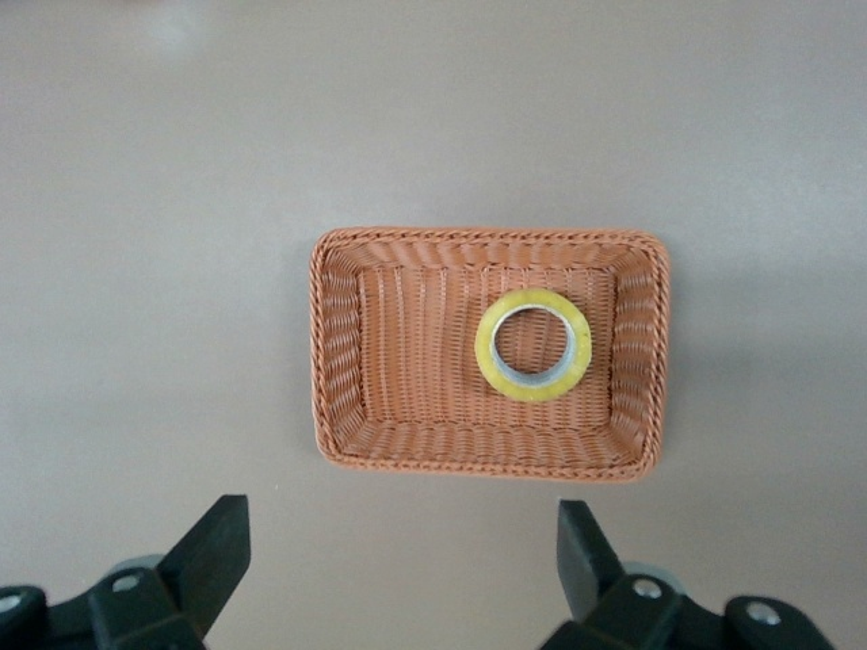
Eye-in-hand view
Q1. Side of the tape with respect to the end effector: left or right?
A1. right

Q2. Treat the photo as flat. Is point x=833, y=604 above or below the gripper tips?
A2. below

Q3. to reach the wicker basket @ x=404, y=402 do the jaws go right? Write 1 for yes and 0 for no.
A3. 0

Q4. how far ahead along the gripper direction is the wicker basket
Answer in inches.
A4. 16.5 inches

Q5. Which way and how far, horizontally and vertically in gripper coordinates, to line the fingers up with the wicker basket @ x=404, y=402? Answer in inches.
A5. left by 1.1 inches, down by 2.2 inches

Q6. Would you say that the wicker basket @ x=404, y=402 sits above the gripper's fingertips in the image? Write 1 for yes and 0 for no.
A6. 1

